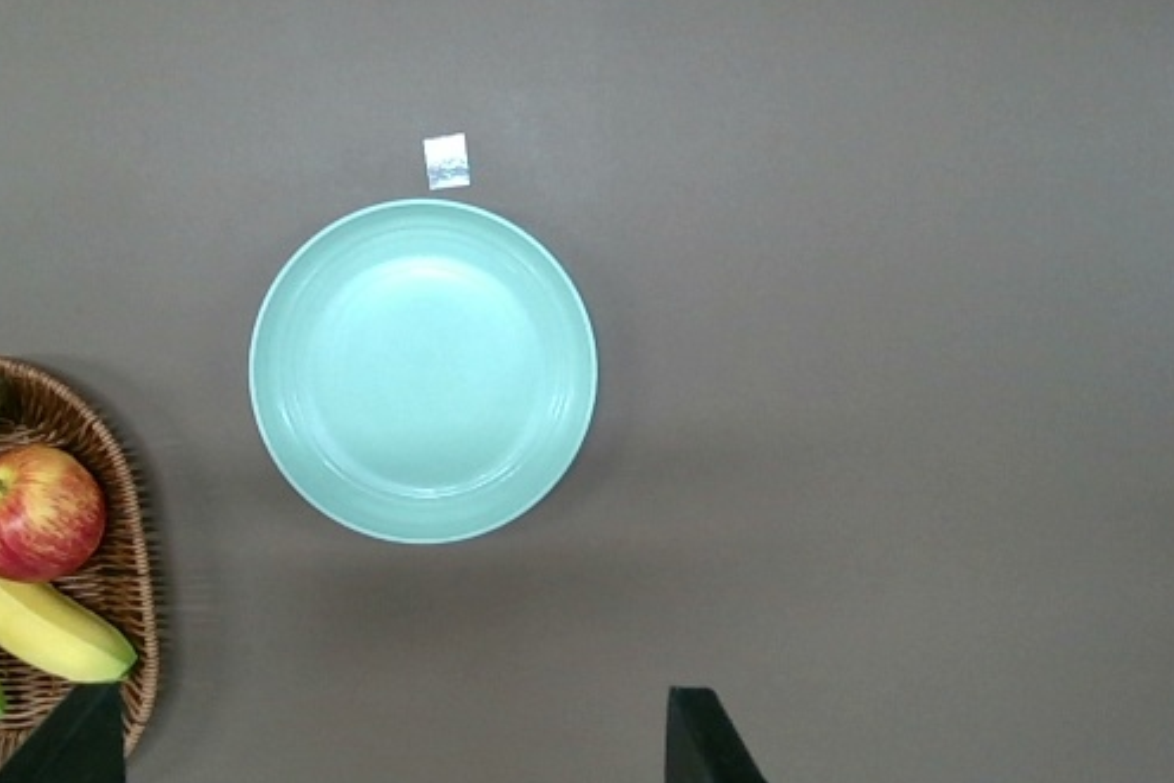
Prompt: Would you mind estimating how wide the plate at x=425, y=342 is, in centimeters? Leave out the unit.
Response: 19.8

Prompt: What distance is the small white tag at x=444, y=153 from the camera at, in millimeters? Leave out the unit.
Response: 539

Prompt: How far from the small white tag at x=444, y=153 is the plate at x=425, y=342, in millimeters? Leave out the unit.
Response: 112

